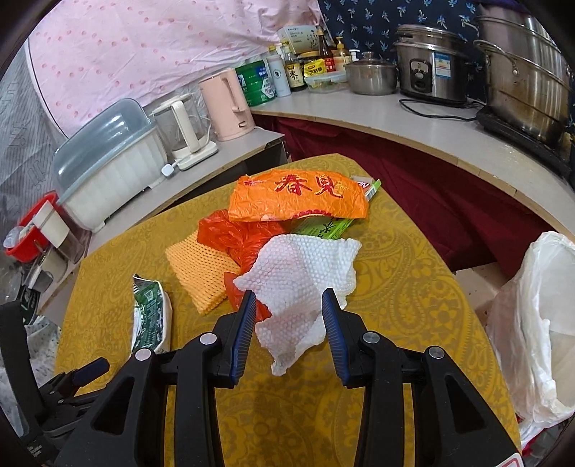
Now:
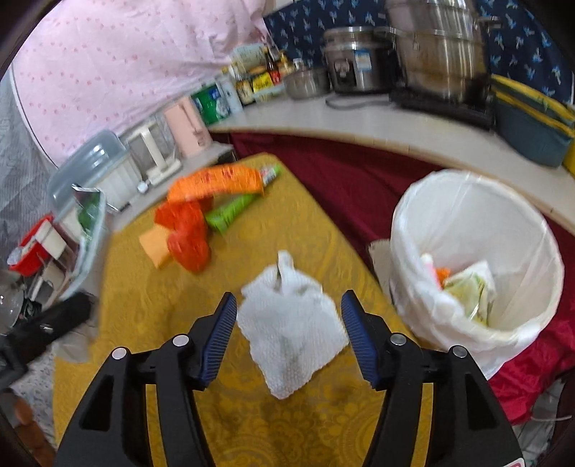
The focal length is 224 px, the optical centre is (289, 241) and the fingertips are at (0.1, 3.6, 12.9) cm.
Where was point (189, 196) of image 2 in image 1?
[269, 213]
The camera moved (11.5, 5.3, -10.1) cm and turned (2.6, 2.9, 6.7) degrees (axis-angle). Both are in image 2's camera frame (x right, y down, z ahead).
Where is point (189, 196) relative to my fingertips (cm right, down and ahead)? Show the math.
Same point in image 1: (269, 213)
Lens distortion: too large to triangulate
Depth by eye: about 29.6 cm
Right of the camera: about -14.3 cm
Down from the camera: about -6.6 cm
From the fingertips = (right, down, depth) - fingertips = (-14.3, -6.6, 29.6) - (0.1, 3.6, 12.9) = (-14.4, -10.2, 16.7) cm
Would the fingertips close on that exact spot? no
